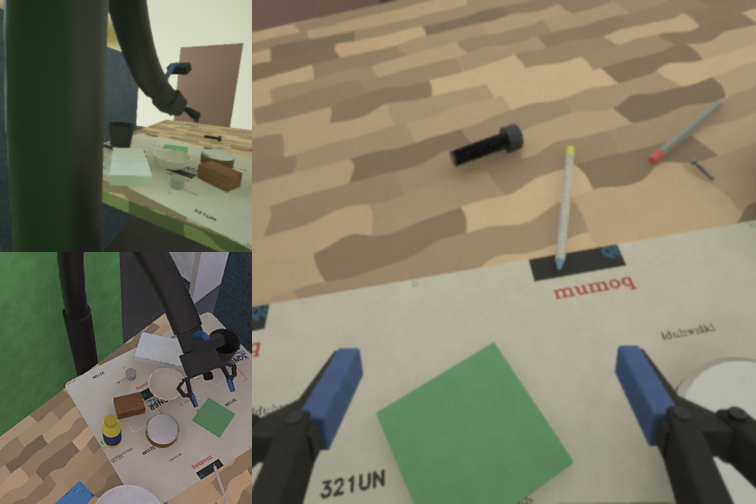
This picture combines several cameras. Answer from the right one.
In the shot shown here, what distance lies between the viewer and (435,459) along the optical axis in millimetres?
226

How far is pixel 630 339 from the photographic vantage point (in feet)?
0.881

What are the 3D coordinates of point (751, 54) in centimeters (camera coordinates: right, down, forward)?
(28.8, -23.0, 47.5)

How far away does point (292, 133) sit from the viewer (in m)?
0.425

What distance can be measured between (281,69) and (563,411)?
0.528m

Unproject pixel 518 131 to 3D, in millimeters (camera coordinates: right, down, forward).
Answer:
(13, -111, 372)

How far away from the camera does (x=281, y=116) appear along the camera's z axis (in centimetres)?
44.5

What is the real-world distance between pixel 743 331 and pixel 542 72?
350mm

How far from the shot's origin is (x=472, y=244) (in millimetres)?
323

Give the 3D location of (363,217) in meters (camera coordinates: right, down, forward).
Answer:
(-0.121, -0.031, 0.347)

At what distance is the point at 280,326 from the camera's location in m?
0.286

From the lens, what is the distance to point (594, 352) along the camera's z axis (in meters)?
0.264

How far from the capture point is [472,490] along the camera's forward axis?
0.711 ft

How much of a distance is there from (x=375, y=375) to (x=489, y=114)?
291 mm

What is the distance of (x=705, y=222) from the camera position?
32.7cm
